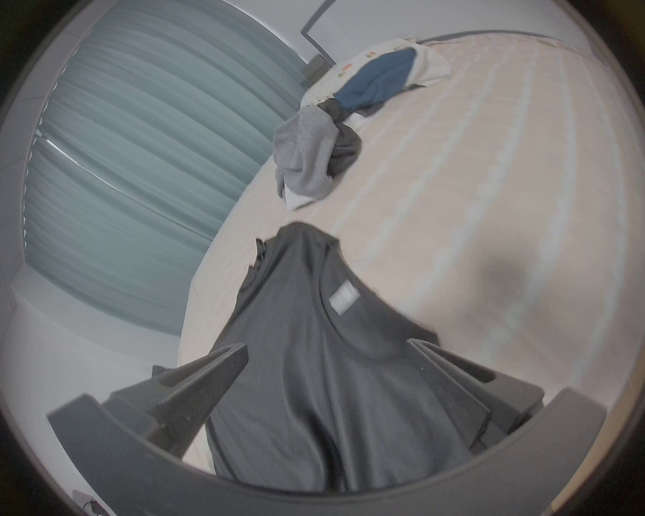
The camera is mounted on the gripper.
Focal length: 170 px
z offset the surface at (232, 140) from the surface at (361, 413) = 37.5 in.
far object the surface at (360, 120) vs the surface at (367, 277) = The surface at (360, 120).
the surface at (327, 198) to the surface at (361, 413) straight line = 12.2 in.
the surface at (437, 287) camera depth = 5.2 in.
